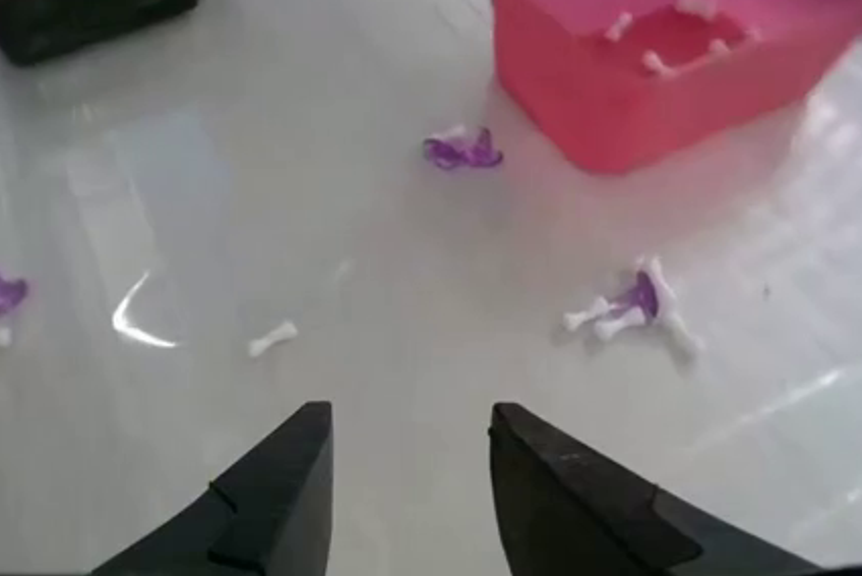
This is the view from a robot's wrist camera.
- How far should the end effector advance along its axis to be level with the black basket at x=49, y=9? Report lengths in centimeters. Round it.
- 35 centimeters
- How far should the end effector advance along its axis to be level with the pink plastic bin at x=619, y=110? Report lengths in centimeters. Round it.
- 23 centimeters
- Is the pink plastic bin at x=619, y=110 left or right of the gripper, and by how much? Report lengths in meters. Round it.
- Right 0.11 meters
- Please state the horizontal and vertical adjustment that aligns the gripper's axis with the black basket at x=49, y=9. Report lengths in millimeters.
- Left 202 millimeters; up 96 millimeters
